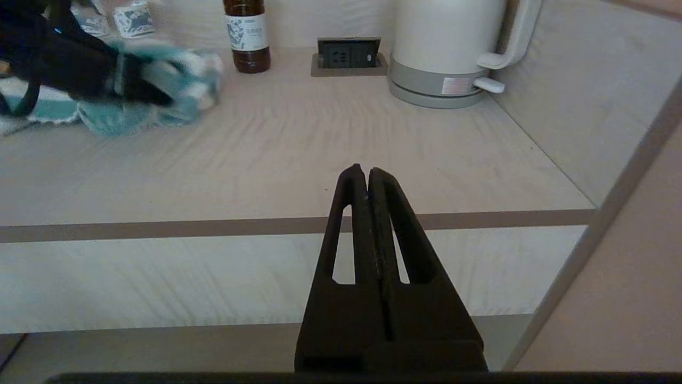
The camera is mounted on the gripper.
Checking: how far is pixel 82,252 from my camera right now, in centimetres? 27.3 cm
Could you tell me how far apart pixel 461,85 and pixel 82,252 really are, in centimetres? 42.9 cm
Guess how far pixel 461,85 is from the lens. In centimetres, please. 42.7 cm
